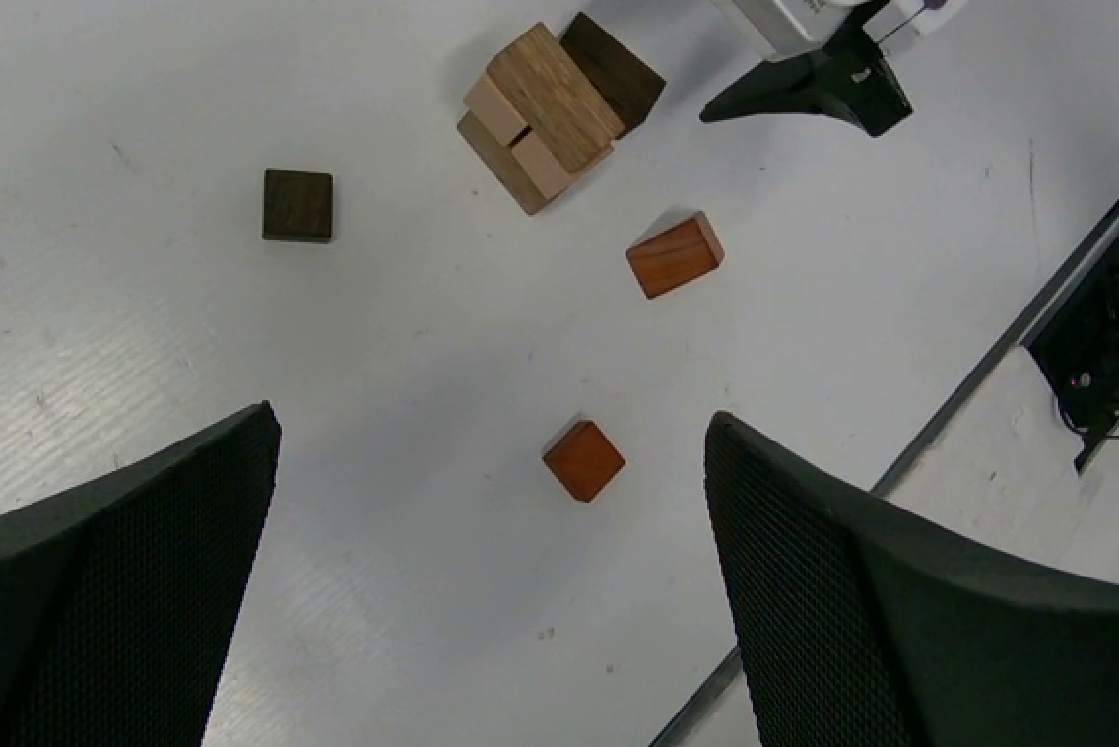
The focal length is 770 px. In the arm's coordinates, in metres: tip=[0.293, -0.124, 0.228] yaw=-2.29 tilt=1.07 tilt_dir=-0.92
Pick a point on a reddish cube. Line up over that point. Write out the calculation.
Reddish cube: pixel (586, 458)
Going straight down, the gripper lands at: (340, 436)
Gap right in the picture ≈ 0.121 m
Gap up in the picture ≈ -0.009 m
Picture right, in the arm's axes = (cos(yaw), sin(yaw)) = (cos(-2.29), sin(-2.29)) = (-0.659, -0.752)
Picture up, in the arm's axes = (-sin(yaw), cos(yaw)) = (0.752, -0.659)
Move = gap right * picture right + gap up * picture up = 0.121 * (-0.659, -0.752) + (-0.009) * (0.752, -0.659) = (-0.087, -0.085) m
Goal = tip + move = (0.293, -0.124) + (-0.087, -0.085) = (0.206, -0.209) m
Distance to move = sqrt((-0.087)^2 + (-0.085)^2) = 0.122 m
Lined up before moving (within 0.02 m)? 0.122 >= 0.02, so no
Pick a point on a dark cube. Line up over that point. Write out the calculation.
Dark cube: pixel (296, 207)
Going straight down, the gripper lands at: (340, 436)
Gap right in the picture ≈ -0.027 m
Gap up in the picture ≈ 0.102 m
Picture right, in the arm's axes = (cos(yaw), sin(yaw)) = (cos(-2.29), sin(-2.29)) = (-0.659, -0.752)
Picture up, in the arm's axes = (-sin(yaw), cos(yaw)) = (0.752, -0.659)
Move = gap right * picture right + gap up * picture up = -0.027 * (-0.659, -0.752) + 0.102 * (0.752, -0.659) = (0.094, -0.047) m
Goal = tip + move = (0.293, -0.124) + (0.094, -0.047) = (0.387, -0.171) m
Distance to move = sqrt(0.094^2 + (-0.047)^2) = 0.105 m
Lined up before moving (within 0.02 m)? 0.105 >= 0.02, so no
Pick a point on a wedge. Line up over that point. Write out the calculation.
Wedge: pixel (674, 255)
Going straight down, the gripper lands at: (340, 436)
Gap right in the picture ≈ 0.170 m
Gap up in the picture ≈ 0.099 m
Picture right, in the arm's axes = (cos(yaw), sin(yaw)) = (cos(-2.29), sin(-2.29)) = (-0.659, -0.752)
Picture up, in the arm's axes = (-sin(yaw), cos(yaw)) = (0.752, -0.659)
Move = gap right * picture right + gap up * picture up = 0.170 * (-0.659, -0.752) + 0.099 * (0.752, -0.659) = (-0.038, -0.193) m
Goal = tip + move = (0.293, -0.124) + (-0.038, -0.193) = (0.255, -0.317) m
Distance to move = sqrt((-0.038)^2 + (-0.193)^2) = 0.197 m
Lined up before moving (within 0.02 m)? 0.197 >= 0.02, so no
